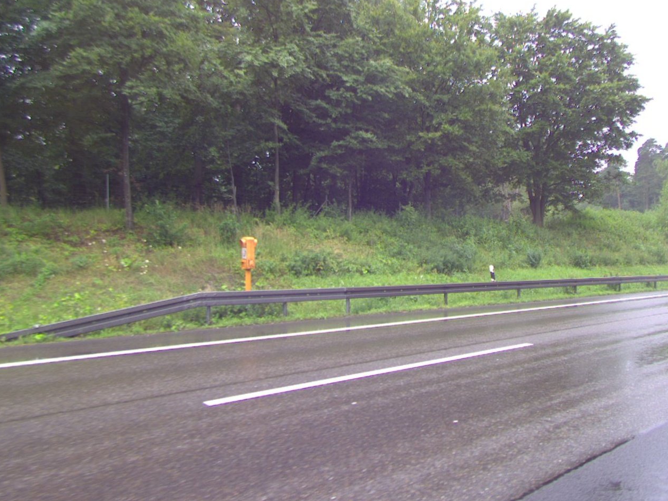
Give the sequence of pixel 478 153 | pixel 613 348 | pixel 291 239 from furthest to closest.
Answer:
pixel 478 153 > pixel 291 239 > pixel 613 348

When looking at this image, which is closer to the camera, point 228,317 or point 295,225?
point 228,317

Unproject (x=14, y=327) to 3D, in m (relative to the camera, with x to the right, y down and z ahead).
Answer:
(-5.83, 1.35, 9.88)

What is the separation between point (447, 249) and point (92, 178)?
55.9 ft

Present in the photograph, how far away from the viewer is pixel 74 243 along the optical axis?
1517cm

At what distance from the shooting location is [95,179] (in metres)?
26.9

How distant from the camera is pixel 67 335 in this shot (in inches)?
401

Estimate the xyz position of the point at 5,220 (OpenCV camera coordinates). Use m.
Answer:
(-9.35, -0.82, 15.45)

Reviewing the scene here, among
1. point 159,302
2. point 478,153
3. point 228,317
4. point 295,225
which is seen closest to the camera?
point 159,302

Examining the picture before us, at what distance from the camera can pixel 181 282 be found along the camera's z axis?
14455 mm

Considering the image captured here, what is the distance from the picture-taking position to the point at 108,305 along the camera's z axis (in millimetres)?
12176

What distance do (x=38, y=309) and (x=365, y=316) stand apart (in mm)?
7635

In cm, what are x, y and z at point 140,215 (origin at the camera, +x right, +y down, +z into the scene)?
(-652, -115, 1816)

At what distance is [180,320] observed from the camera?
37.4 feet

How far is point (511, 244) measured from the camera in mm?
24293

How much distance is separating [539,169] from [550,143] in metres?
1.96

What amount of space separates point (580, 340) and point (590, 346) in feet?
2.04

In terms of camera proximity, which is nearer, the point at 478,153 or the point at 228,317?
the point at 228,317

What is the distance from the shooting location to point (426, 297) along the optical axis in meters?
17.1

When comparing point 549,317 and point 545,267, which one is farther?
point 545,267

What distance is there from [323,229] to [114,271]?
9414mm

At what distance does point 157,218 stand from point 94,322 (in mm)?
6674

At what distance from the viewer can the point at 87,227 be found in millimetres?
16591
